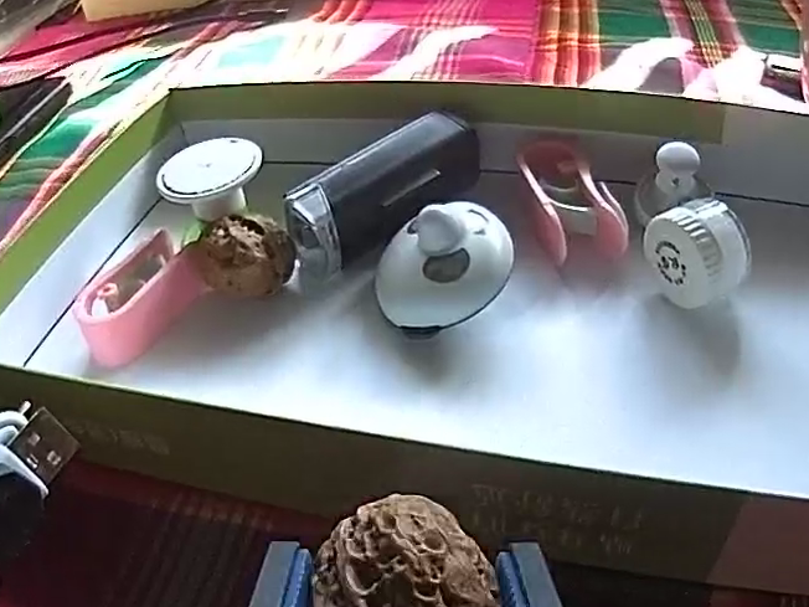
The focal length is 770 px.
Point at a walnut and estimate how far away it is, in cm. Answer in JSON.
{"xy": [408, 595], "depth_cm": 10.1}
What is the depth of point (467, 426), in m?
0.184
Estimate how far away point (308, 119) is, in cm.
26.1
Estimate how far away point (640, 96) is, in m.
0.218
